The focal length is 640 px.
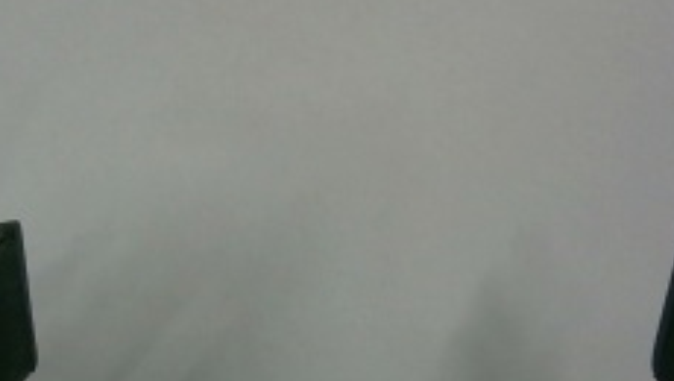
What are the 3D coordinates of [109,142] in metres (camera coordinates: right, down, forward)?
(-0.057, -0.012, 0.156)

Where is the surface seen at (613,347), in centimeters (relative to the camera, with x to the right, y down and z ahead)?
(6.2, 3.5, 14.5)

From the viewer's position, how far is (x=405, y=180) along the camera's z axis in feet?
0.54

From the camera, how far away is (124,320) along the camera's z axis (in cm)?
12.9

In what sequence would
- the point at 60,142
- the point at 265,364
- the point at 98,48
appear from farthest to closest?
the point at 98,48, the point at 60,142, the point at 265,364

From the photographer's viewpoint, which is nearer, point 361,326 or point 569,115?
point 361,326

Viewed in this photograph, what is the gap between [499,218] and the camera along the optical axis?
16.2 centimetres

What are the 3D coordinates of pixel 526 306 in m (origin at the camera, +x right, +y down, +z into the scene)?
(0.043, 0.027, 0.148)

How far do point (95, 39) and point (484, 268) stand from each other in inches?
4.79

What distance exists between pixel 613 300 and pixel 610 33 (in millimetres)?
98

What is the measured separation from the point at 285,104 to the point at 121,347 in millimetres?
78

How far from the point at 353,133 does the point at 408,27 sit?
0.158ft

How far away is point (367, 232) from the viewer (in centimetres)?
15.3

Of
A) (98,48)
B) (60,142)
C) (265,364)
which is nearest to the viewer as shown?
(265,364)

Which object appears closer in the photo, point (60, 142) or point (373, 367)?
point (373, 367)

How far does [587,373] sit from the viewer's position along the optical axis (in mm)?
140

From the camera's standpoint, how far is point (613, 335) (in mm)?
147

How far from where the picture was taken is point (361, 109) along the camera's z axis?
176 millimetres

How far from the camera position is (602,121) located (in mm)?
188

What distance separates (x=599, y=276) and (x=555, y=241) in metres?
0.01

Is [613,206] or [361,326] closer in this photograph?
[361,326]

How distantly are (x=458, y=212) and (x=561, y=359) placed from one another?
0.04 m

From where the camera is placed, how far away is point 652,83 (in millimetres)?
201
